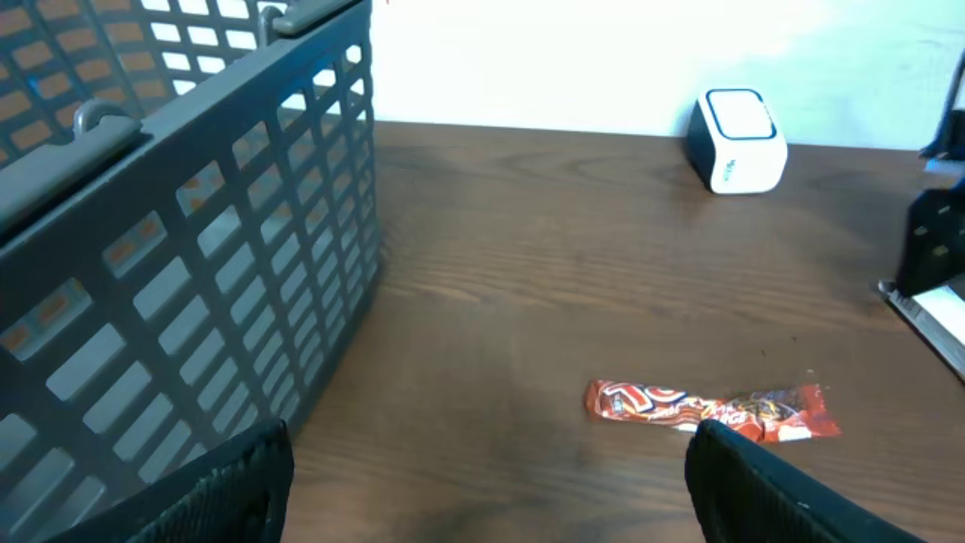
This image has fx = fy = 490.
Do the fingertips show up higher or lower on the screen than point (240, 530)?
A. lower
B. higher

B.

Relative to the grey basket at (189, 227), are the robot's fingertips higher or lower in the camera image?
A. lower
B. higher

A.

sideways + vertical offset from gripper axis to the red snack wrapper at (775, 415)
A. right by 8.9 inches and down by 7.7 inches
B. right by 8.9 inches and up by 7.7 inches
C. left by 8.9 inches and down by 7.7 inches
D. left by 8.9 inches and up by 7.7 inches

A.

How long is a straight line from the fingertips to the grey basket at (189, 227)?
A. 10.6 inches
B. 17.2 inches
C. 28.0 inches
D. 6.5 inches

D.

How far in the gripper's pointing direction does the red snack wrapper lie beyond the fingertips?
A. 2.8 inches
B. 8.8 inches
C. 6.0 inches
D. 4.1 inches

B.

